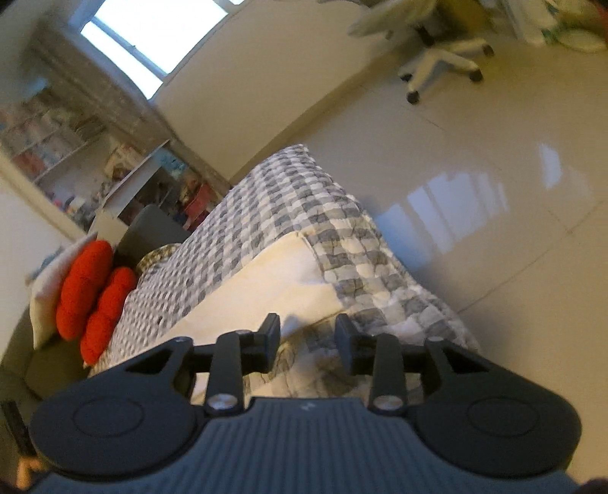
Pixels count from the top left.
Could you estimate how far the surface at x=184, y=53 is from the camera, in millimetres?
About 1642 mm.
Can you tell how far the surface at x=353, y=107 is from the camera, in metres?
About 1.650 m.
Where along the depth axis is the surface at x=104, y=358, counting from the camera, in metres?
About 0.640 m.
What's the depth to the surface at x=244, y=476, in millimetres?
About 35 mm.
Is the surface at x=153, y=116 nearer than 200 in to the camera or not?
Yep.
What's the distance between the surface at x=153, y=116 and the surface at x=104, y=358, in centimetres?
About 190.0 cm.
